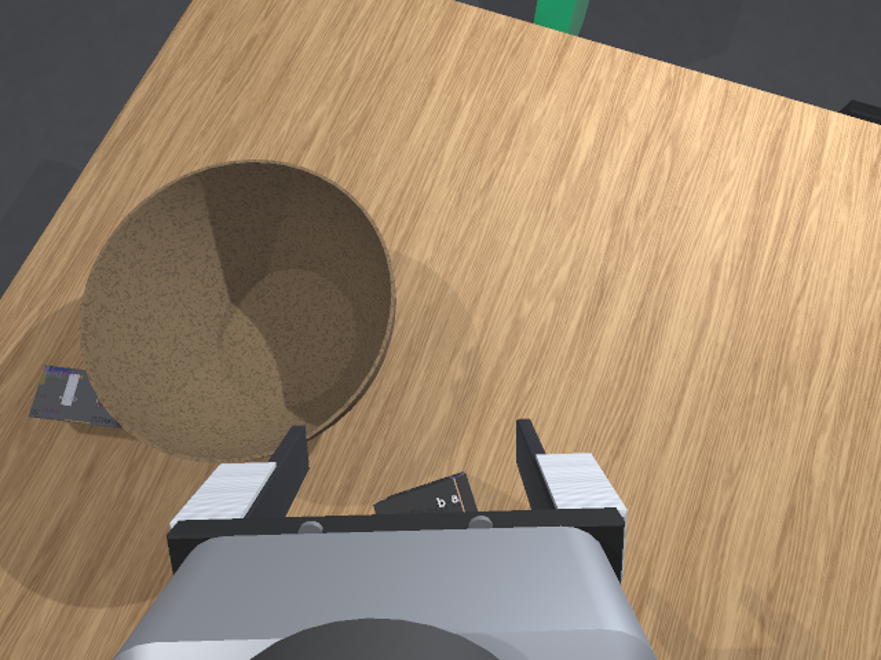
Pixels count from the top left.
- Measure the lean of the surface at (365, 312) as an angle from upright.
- approximately 36 degrees
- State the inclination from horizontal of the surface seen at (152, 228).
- approximately 80 degrees
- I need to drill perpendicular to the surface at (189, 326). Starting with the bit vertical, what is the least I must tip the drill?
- approximately 56 degrees
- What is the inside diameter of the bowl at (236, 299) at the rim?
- approximately 9.9 inches
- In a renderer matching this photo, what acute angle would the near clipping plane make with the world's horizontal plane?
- approximately 15 degrees
